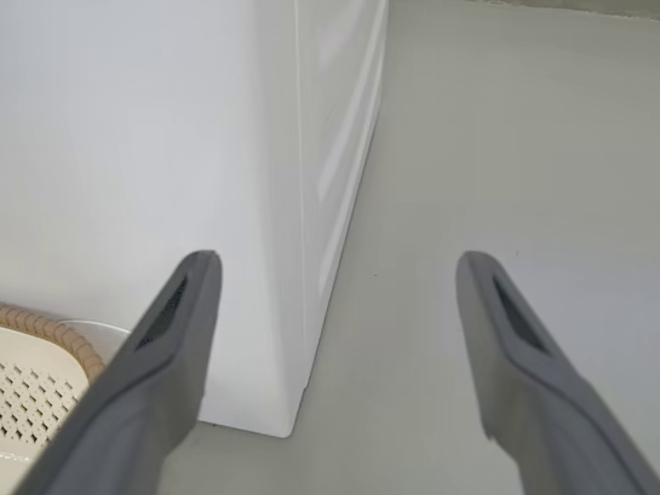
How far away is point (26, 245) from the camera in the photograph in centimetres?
30.8

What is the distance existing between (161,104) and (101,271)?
125mm

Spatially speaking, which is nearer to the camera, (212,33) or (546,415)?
(546,415)

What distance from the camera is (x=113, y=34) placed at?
0.662 feet

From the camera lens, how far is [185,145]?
0.233m

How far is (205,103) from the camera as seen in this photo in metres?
0.217

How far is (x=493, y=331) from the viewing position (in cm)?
9.0

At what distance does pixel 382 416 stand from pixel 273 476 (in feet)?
0.305

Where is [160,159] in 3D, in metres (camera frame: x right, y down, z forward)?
(-0.069, -0.037, 0.242)

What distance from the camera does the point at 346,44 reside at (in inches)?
14.62

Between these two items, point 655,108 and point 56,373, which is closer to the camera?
point 56,373

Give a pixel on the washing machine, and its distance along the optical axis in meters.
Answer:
(90, 41), 0.206 meters

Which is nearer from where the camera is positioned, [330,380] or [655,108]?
[330,380]

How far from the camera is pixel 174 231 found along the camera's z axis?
0.274 m

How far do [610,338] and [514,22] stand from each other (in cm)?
58.1

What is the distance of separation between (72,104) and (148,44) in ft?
0.163

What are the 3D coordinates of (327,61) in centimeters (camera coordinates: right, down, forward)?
(-0.1, -9.9, 31.1)

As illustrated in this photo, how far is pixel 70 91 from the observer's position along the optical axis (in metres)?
0.225
